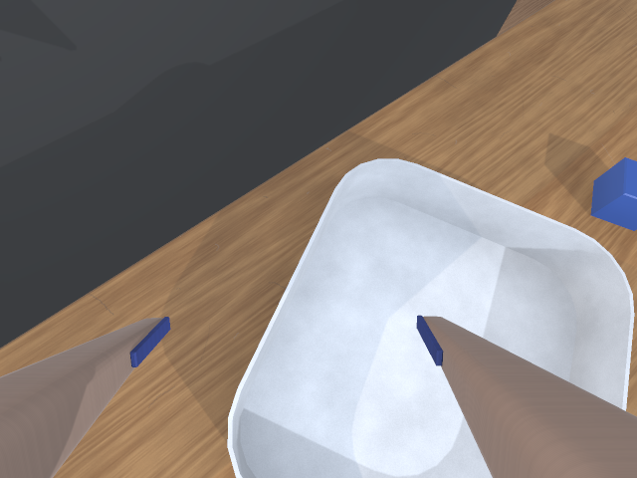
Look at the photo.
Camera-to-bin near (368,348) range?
0.292 metres
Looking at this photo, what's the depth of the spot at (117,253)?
0.869 metres
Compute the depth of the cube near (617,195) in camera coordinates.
0.332 metres
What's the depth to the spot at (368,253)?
0.322 metres
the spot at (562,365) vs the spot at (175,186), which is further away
The spot at (175,186)
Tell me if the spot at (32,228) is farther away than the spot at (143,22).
Yes
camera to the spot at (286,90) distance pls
0.824 metres
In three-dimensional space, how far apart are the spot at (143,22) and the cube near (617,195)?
0.555 metres
